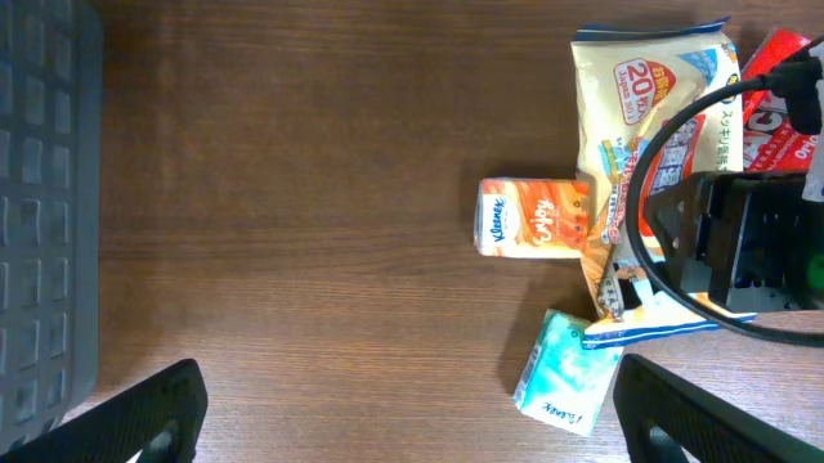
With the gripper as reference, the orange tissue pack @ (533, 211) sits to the right.
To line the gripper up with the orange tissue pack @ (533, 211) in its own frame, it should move 8.4 cm right and 4.2 cm down.
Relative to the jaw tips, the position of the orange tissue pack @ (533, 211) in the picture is higher.
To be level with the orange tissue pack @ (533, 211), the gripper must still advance 19.5 cm.
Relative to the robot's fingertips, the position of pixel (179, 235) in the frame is higher.
